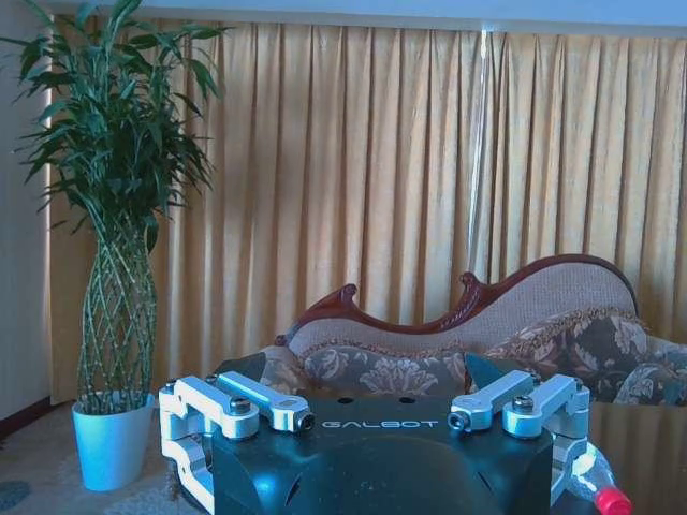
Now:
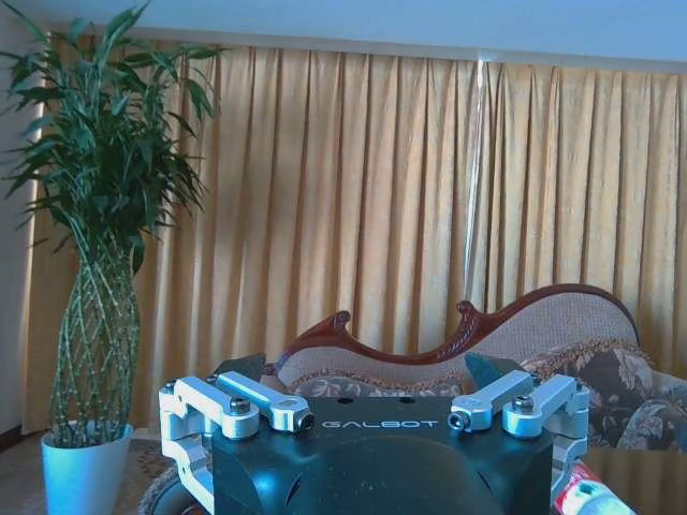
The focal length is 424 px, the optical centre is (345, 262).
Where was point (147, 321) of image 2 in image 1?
[163, 296]
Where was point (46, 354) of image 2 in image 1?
[69, 330]
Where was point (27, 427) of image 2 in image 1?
[55, 398]
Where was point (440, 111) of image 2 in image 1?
[443, 84]
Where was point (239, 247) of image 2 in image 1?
[248, 224]
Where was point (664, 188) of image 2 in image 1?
[669, 156]
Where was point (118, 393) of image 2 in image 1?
[140, 365]
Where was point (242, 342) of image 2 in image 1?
[253, 316]
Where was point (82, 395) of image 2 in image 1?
[106, 367]
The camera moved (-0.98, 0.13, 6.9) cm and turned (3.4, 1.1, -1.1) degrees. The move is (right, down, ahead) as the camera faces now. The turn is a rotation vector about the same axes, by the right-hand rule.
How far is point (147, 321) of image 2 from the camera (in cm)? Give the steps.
In image 1: (163, 296)
Lens distortion: small
With the camera's turn undone = (163, 296) rotated by (-3.4, -1.1, 1.1) degrees = (151, 318)
Parallax in x = 151 − 147 = 4 px, too small to triangulate
Estimated depth ≈ 243.0 cm
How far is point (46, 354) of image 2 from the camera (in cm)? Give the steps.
In image 1: (69, 330)
Lens distortion: small
With the camera's turn undone = (69, 330) rotated by (-3.4, -1.1, 1.1) degrees = (53, 352)
Parallax in x = 53 − 46 = 7 px, too small to triangulate
Estimated depth ≈ 242.0 cm
